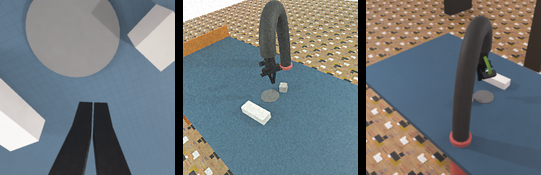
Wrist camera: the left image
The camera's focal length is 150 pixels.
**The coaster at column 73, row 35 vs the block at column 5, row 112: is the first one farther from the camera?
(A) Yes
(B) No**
B

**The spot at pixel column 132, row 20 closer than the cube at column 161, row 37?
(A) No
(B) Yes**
A

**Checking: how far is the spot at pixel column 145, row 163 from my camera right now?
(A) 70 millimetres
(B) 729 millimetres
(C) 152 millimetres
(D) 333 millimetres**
D

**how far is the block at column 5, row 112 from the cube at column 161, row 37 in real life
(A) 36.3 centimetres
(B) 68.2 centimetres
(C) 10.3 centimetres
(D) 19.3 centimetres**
D

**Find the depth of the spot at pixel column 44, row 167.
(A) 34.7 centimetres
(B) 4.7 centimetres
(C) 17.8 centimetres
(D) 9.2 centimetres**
A

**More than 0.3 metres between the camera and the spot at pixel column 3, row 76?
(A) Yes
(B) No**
B

